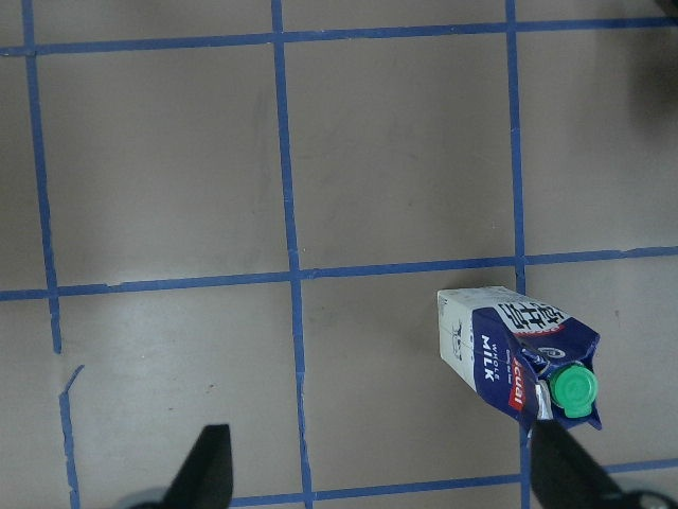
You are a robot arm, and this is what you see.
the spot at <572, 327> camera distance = 14in.
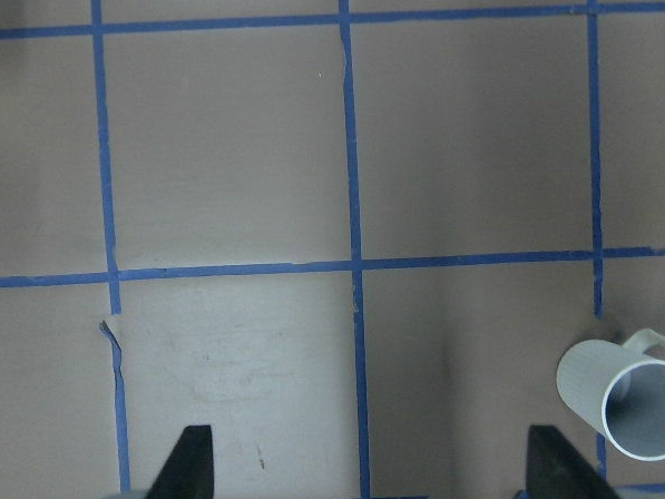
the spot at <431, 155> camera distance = 20in.
